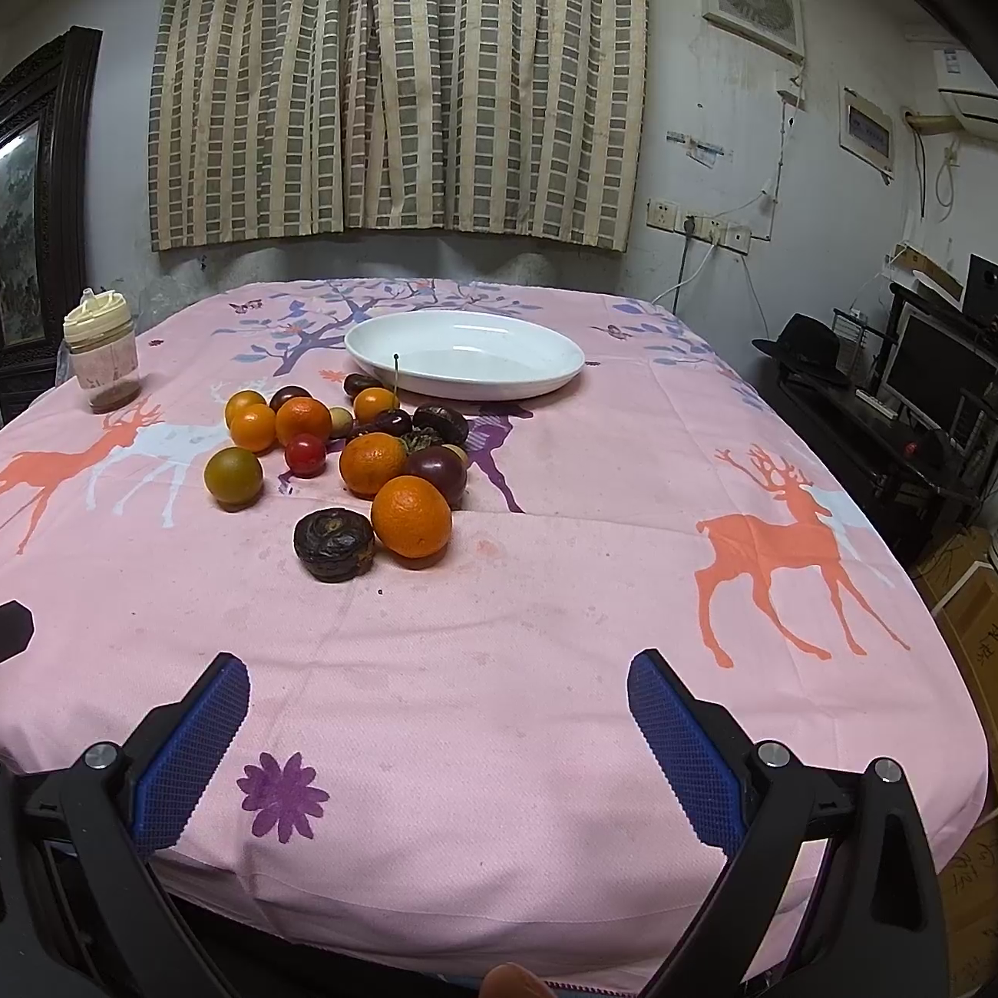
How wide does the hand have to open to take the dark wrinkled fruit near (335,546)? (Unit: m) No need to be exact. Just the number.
0.04
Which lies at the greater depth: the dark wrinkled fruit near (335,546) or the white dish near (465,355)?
white dish
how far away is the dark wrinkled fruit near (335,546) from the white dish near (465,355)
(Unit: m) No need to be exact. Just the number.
0.36
